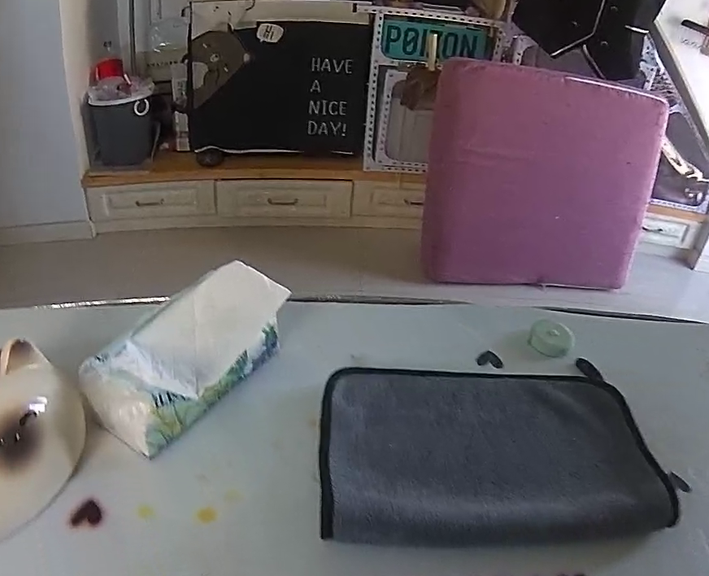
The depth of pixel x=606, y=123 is 5.8ft.
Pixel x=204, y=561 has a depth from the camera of 1.3ft.
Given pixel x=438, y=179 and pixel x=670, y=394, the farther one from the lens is pixel x=438, y=179.
